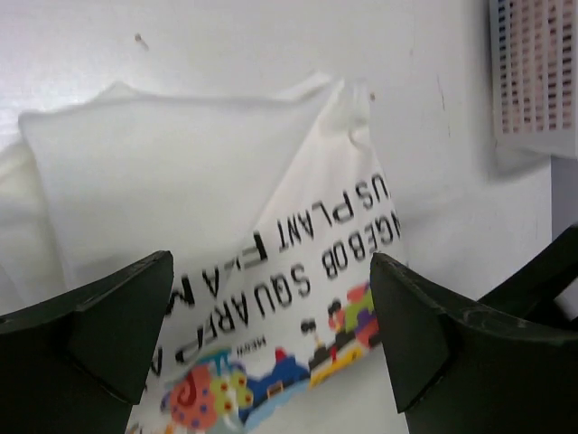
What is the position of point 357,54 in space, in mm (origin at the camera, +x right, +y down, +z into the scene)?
(67, -148, 315)

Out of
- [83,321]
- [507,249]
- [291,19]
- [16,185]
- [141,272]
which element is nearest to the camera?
[83,321]

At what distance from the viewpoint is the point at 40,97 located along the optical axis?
193 mm

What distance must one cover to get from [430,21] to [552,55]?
12.6 cm

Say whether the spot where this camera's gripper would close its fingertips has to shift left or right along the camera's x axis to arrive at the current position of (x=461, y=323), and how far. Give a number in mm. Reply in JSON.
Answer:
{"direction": "right", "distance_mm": 44}

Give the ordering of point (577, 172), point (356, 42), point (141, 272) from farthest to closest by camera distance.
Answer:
point (577, 172), point (356, 42), point (141, 272)

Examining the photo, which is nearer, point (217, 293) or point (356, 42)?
point (217, 293)

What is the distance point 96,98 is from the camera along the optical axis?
0.683ft

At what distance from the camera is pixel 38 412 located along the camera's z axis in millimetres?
73

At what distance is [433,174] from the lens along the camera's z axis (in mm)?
390

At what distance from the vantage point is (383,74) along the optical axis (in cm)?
33.6

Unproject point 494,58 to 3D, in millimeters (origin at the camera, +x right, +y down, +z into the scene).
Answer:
(252, -192, 416)

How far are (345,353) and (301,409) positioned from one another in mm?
82

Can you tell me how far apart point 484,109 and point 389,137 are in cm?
18.0

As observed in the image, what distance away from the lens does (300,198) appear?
0.845ft

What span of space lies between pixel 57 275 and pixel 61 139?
78 mm

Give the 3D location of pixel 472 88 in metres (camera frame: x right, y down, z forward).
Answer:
(0.227, -0.157, 0.418)

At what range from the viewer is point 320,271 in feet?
0.853

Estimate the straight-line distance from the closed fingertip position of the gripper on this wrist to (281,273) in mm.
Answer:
101

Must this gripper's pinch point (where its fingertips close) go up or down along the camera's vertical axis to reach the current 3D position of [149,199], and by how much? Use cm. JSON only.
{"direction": "up", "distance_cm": 3.0}

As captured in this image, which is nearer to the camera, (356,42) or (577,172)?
(356,42)

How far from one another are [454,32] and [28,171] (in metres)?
0.427

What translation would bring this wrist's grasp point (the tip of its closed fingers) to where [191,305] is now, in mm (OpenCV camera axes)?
(-52, 36, 73)

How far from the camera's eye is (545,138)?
381mm

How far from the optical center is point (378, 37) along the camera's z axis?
32.8 centimetres

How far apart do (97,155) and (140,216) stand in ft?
0.144

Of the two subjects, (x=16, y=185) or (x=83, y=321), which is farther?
(x=16, y=185)
